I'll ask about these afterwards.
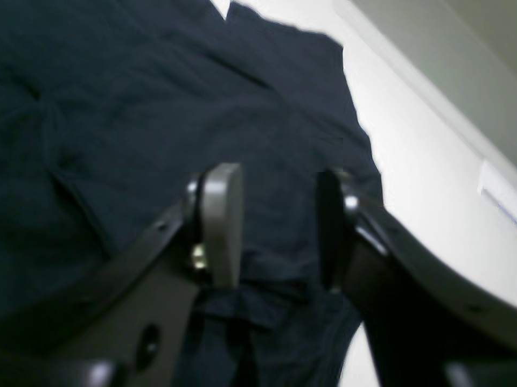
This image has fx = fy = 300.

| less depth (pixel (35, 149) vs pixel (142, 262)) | pixel (142, 262) |
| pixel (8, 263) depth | 20.5 cm |
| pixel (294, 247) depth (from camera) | 29.3 cm |
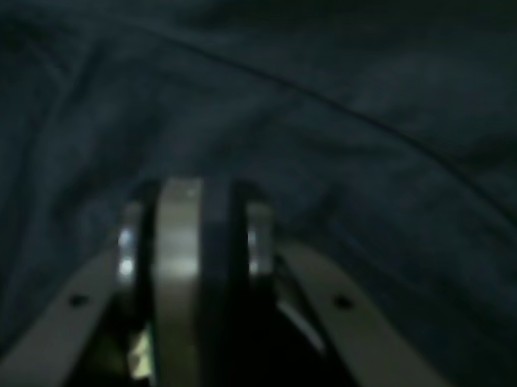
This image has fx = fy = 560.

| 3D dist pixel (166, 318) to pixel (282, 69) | 10.3 cm |
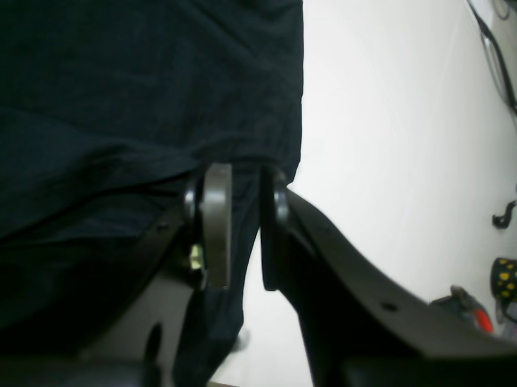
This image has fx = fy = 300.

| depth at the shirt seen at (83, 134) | 18.5 cm |
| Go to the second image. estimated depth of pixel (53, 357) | 6.8 cm |
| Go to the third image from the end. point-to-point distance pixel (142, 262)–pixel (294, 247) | 23.4 cm |
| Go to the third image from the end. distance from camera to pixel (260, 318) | 25.1 cm |
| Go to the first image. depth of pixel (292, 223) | 30.4 cm |
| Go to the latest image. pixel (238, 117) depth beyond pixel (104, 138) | 6.5 cm |
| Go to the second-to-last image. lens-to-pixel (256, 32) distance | 17.5 cm |
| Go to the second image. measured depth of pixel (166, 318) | 9.2 cm |
